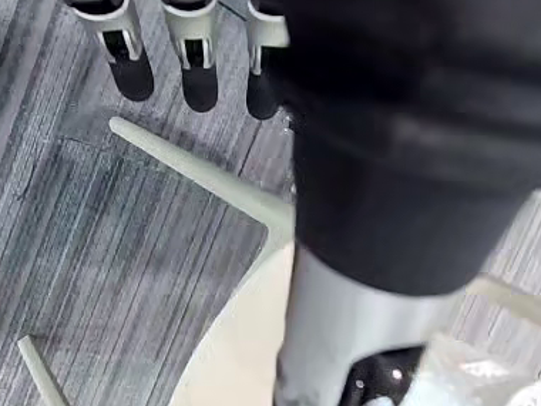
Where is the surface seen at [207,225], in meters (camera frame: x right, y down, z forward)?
(-0.110, 0.039, 0.735)

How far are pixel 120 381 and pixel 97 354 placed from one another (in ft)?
0.243

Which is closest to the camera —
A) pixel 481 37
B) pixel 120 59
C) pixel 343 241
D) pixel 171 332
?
pixel 481 37

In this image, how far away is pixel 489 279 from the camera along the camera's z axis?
524 millimetres

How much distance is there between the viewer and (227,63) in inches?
26.77

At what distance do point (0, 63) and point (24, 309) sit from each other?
33.4cm

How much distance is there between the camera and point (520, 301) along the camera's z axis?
50.2 cm

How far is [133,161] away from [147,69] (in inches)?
19.40

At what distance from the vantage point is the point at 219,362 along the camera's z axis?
28.8 cm

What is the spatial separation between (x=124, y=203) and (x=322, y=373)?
1.996 feet

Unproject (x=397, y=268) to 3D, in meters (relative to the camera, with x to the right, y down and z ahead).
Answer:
(0.018, 0.009, 0.062)

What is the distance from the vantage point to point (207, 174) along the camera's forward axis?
17.43 inches

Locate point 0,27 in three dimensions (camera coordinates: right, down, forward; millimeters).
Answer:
(-321, -208, 493)

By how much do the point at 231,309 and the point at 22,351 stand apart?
47.1 centimetres

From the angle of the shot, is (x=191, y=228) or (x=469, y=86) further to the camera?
(x=191, y=228)

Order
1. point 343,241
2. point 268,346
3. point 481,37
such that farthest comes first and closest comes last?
point 268,346
point 343,241
point 481,37

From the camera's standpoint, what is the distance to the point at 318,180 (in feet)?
0.211

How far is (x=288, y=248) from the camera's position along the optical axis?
0.304 m

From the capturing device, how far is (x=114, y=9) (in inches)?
4.80

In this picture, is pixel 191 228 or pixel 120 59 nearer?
pixel 120 59

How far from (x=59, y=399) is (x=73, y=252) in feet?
0.633

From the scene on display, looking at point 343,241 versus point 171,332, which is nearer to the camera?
point 343,241

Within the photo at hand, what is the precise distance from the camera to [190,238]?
0.722m
